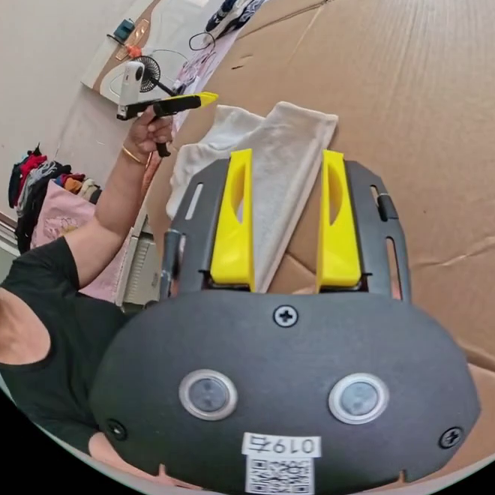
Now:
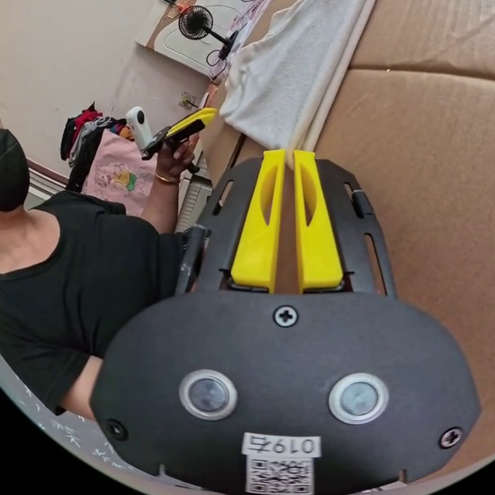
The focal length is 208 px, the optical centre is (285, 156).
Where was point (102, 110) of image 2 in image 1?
[47, 153]
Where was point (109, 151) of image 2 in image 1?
[55, 204]
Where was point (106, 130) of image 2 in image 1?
[52, 181]
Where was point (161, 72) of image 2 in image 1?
[106, 117]
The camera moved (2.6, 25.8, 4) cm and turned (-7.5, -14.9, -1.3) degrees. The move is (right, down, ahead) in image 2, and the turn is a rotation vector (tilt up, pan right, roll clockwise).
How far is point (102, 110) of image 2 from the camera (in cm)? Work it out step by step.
Match in image 1: (47, 153)
Lens distortion: too large to triangulate
Depth by eye ≈ 193.4 cm
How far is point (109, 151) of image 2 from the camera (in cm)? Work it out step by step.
Match in image 1: (55, 204)
Lens distortion: too large to triangulate
Depth by eye ≈ 160.8 cm
